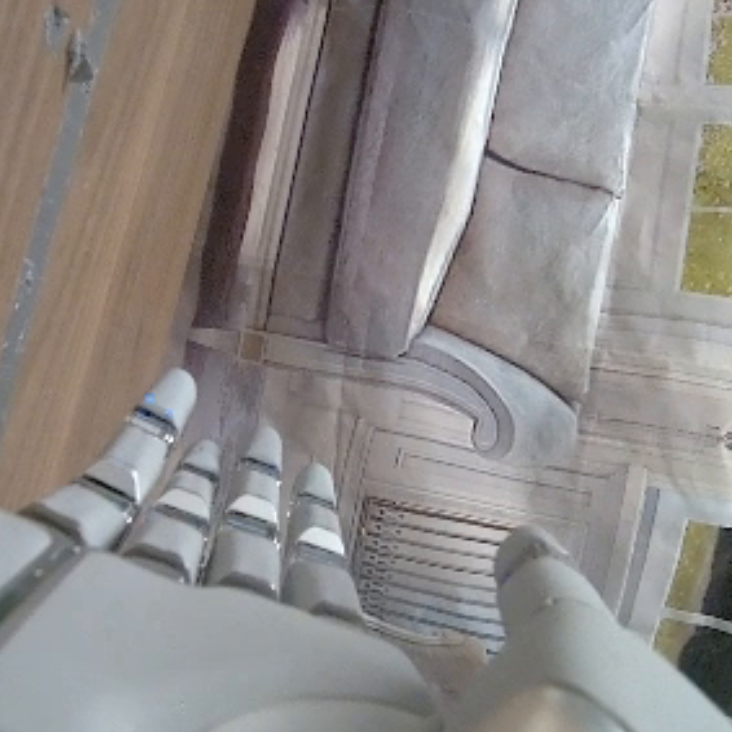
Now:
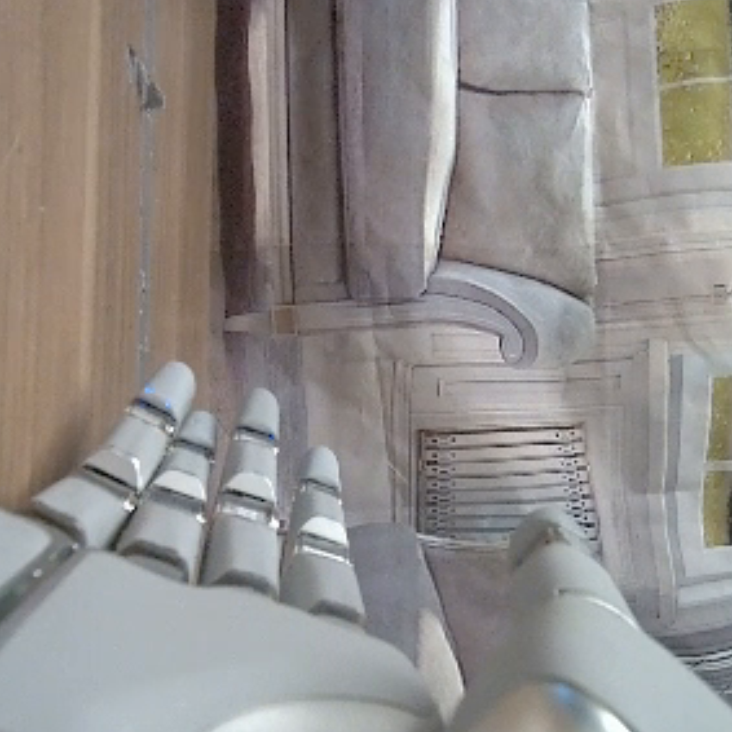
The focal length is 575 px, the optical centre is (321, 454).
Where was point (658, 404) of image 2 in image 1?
[625, 533]
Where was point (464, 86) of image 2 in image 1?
[490, 155]
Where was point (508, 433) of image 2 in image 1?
[460, 523]
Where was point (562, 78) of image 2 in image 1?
[595, 173]
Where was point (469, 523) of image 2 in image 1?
[400, 608]
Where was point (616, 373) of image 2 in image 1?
[588, 490]
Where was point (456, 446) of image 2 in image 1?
[403, 523]
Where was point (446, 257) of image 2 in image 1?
[435, 324]
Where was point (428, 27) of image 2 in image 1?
[465, 85]
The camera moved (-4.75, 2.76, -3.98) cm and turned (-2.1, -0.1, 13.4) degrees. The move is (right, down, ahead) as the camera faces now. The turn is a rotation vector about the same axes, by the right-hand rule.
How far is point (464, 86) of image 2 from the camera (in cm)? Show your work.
Match in image 1: (490, 155)
Lens distortion: small, but non-square pixels can throw off triangulation
Depth ≈ 56.7 cm
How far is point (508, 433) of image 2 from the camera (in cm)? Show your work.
Match in image 1: (460, 523)
Lens distortion: small
With the camera's turn undone = (460, 523) rotated by (2.1, 0.1, -13.4) degrees = (470, 468)
Shift in x = 470 - 508 = -38 px
Pixels from centre = 470 - 321 = 149 px
Depth = (focal length * move right - pixels from centre * move ahead) / shift = (575 * (-4.75) - 149 * (-3.98)) / (-38) = (-2731.25 - (-593.02)) / (-38) = -2138.23 / (-38) = 56.3 cm
